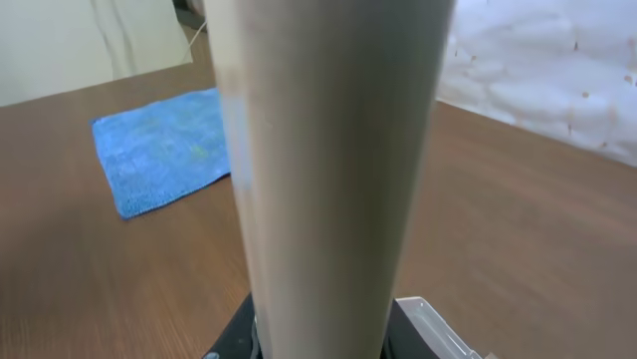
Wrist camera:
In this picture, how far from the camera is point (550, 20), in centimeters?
38.3 centimeters
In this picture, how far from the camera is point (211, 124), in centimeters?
50.3 centimeters
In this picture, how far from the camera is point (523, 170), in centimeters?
36.6 centimeters
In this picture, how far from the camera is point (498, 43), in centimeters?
43.6 centimeters
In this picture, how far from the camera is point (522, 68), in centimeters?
42.5 centimeters
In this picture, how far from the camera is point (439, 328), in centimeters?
22.4 centimeters
